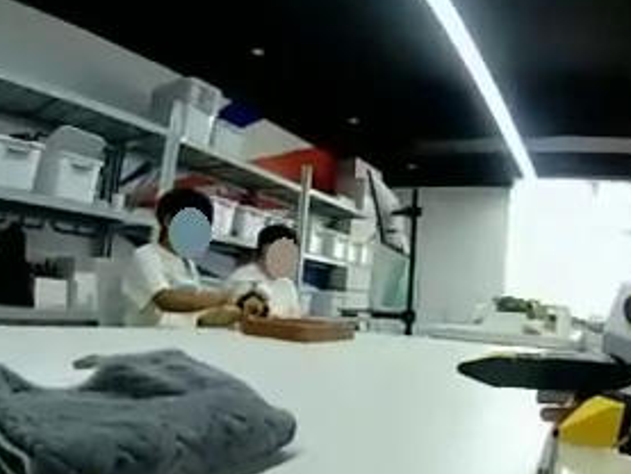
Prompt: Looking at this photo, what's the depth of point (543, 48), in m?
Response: 3.22

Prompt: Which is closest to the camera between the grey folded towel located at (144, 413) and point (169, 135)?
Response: grey folded towel located at (144, 413)

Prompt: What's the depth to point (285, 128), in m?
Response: 4.75

